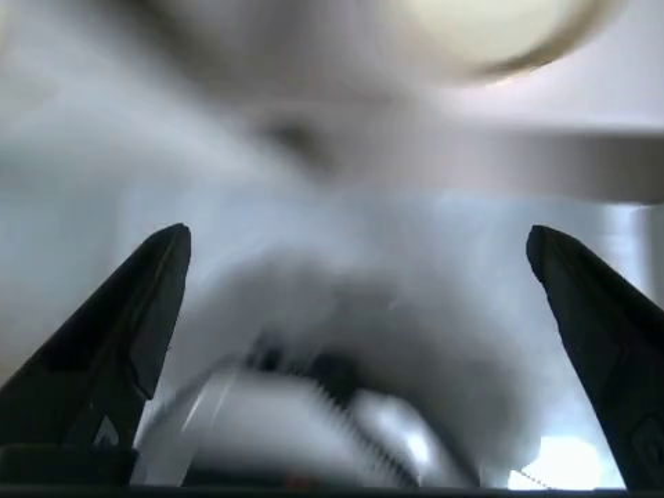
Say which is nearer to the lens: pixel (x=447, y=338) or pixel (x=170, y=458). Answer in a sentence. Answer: Between pixel (x=447, y=338) and pixel (x=170, y=458), the one closer to the camera is pixel (x=170, y=458).
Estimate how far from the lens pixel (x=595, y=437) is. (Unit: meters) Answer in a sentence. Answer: The distance from the camera to pixel (x=595, y=437) comes out to 0.673 meters.
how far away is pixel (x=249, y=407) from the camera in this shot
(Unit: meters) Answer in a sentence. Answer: Relative to the camera, pixel (x=249, y=407) sits at a depth of 0.546 meters.
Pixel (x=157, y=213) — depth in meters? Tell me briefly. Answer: Measured from the camera, pixel (x=157, y=213) is 0.859 meters away.
